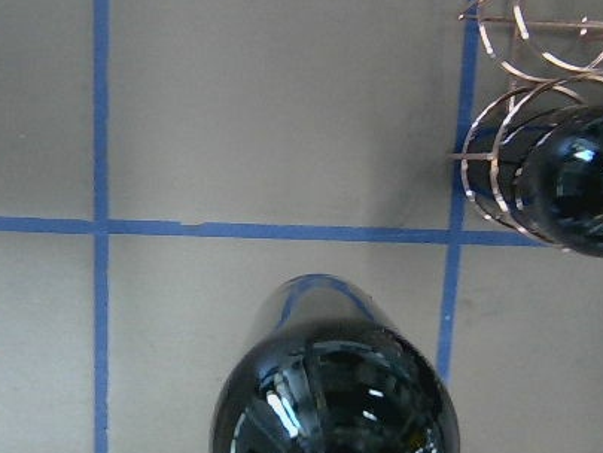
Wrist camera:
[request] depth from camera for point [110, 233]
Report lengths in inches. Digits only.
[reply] 18.7
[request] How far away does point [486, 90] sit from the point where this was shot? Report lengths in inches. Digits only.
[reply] 18.4
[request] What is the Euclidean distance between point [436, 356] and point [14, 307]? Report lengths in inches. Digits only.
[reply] 11.9
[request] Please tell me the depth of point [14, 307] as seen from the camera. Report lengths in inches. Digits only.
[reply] 18.9
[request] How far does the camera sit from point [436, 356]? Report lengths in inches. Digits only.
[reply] 19.4
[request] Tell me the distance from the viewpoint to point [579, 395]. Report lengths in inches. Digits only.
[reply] 19.6
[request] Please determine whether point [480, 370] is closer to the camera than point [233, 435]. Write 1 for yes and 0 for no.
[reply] 0
